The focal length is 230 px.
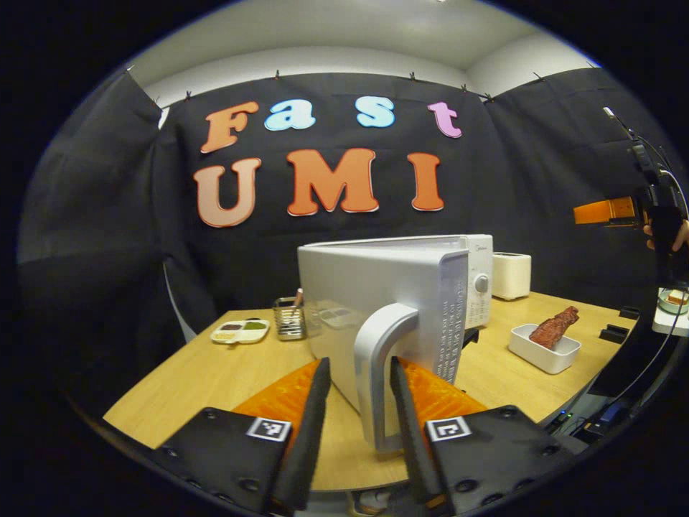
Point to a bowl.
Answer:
(674, 301)

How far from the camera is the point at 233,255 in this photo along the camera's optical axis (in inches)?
35.65

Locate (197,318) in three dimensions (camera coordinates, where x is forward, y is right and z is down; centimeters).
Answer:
(94.8, -74.1, 33.5)

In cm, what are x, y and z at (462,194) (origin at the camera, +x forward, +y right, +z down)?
(97.8, 57.4, -36.1)

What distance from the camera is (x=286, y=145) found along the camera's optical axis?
877 mm

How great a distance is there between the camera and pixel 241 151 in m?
0.85

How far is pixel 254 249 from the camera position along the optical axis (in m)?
0.91

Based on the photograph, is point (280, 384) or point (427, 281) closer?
point (280, 384)

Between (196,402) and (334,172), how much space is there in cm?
97.2

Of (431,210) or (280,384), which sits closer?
(280,384)

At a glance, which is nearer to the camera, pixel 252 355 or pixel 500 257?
pixel 252 355

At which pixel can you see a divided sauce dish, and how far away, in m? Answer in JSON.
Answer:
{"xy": [240, 331], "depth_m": 0.577}

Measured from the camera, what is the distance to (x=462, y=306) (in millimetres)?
125

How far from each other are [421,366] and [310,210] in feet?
2.85

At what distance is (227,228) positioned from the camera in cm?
88.9

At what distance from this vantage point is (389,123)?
927 mm

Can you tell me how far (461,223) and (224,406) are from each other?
3.766 ft

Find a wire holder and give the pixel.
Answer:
(288, 323)

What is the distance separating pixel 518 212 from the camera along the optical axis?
2.705ft

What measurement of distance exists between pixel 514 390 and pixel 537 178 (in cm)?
117.1
